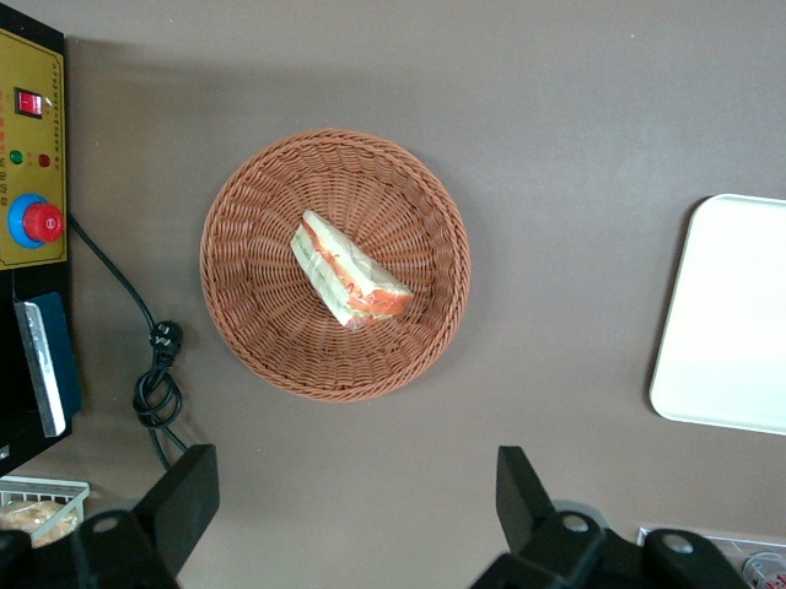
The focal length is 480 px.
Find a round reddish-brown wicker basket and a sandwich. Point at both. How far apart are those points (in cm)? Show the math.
Round reddish-brown wicker basket: at (247, 319), depth ≈ 55.0 cm
Sandwich: at (350, 271), depth ≈ 45.3 cm
Gap across the image ≈ 13.8 cm
Depth gap = 55.0 - 45.3 = 9.7 cm
Total distance = √(gap across the image² + depth gap²) = √(13.8² + 9.7²) = 16.9 cm
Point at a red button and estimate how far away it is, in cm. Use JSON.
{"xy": [43, 160], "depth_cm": 51.6}
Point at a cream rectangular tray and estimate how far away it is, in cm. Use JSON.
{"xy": [731, 313], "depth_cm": 54.0}
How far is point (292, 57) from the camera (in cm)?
52.3
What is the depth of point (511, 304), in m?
0.558
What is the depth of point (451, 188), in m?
0.537
